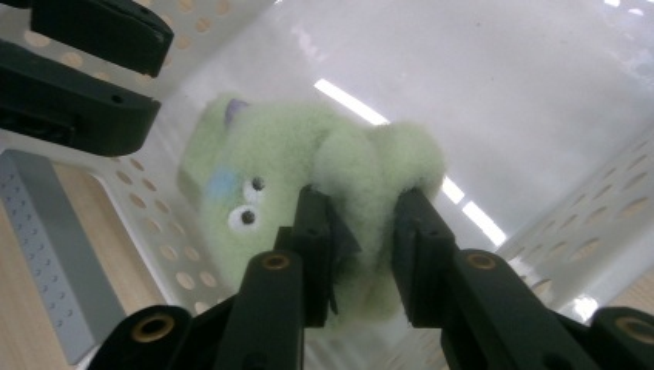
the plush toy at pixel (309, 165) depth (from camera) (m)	0.09
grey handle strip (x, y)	(43, 247)
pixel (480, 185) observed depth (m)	0.15
